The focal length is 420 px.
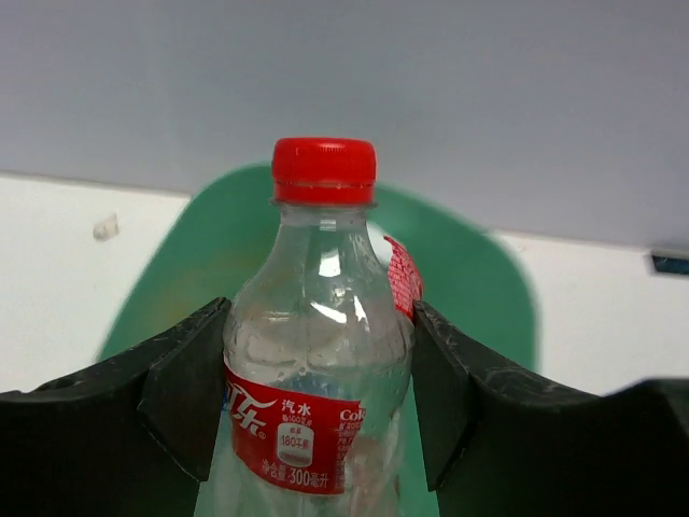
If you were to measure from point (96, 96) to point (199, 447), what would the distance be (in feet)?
1.094

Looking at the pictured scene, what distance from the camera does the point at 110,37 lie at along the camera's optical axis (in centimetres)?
28.7

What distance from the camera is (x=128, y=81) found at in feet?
1.063

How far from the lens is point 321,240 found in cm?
11.5

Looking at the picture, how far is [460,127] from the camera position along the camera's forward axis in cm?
37.2

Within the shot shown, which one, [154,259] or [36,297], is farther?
[36,297]

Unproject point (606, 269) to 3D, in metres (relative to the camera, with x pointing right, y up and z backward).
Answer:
(0.371, -0.010, -0.574)

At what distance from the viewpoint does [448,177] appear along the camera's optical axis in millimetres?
444

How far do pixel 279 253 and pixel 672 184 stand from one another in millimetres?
514

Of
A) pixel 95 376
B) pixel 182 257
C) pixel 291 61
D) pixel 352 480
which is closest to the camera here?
pixel 95 376

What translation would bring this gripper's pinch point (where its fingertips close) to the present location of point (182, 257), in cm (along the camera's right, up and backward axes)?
(-7.4, 1.9, -6.9)

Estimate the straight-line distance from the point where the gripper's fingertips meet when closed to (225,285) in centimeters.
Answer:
13.8

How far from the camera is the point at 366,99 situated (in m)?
0.342

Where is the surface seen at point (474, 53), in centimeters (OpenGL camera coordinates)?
(9.9, 15.0, -30.0)

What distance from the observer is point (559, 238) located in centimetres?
57.5

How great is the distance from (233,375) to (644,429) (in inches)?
3.81

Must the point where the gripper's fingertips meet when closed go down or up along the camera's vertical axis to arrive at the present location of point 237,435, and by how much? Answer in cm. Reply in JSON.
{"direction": "down", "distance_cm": 3.2}

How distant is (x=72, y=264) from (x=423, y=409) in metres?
0.428

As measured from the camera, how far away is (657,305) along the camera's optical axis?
0.572 m

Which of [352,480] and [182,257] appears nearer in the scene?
[352,480]

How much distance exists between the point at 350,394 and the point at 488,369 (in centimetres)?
3.8

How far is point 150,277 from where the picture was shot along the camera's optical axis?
0.651 ft

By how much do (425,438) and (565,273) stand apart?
1.711 ft

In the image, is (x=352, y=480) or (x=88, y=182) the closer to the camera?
(x=352, y=480)

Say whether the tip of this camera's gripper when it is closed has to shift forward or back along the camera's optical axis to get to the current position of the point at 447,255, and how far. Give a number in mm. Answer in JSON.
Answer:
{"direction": "forward", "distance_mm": 103}

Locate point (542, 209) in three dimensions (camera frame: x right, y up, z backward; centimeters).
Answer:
(24.8, 6.4, -50.7)

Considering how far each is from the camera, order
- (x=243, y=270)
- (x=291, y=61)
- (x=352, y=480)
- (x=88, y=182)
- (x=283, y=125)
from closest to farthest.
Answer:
1. (x=352, y=480)
2. (x=243, y=270)
3. (x=291, y=61)
4. (x=283, y=125)
5. (x=88, y=182)
